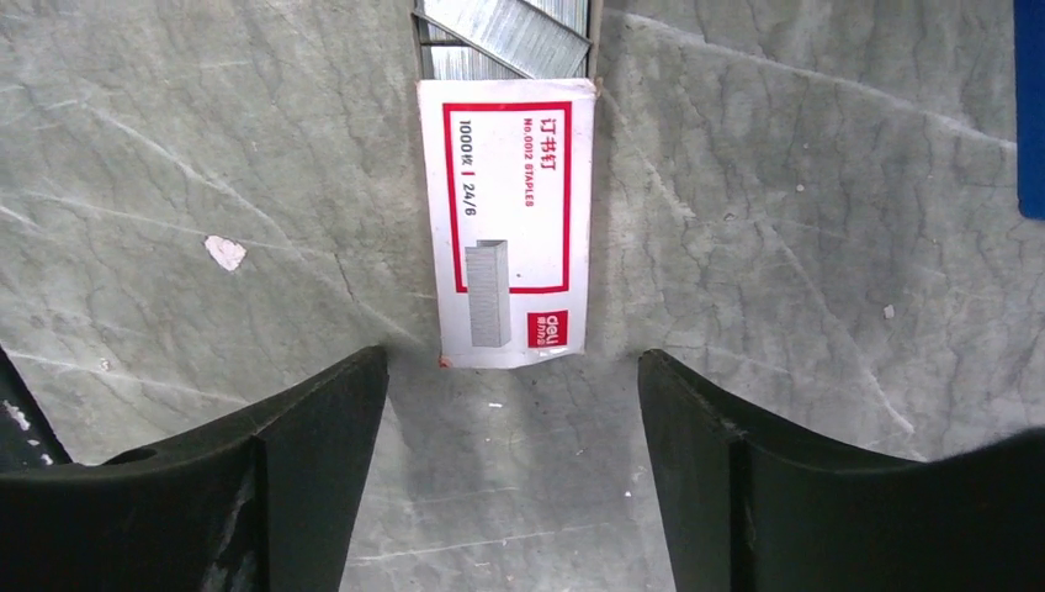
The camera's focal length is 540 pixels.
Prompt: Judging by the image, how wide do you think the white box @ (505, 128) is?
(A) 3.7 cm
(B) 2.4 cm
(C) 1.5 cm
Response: (A) 3.7 cm

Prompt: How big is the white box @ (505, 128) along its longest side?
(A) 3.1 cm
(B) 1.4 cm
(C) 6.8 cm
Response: (C) 6.8 cm

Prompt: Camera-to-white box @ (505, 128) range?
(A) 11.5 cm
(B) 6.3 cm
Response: (A) 11.5 cm

